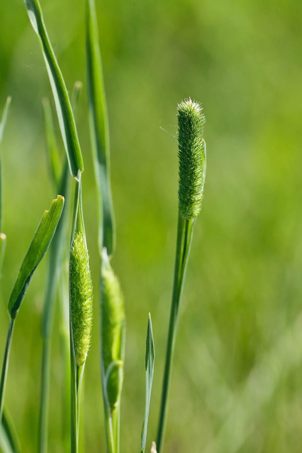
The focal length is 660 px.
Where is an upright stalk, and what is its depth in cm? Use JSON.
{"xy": [174, 311], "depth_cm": 27.4}
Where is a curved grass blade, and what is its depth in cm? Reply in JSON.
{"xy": [35, 253], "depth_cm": 25.1}
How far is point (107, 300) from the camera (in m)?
0.243
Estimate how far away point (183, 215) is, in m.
0.267
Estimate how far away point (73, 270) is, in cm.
23.8
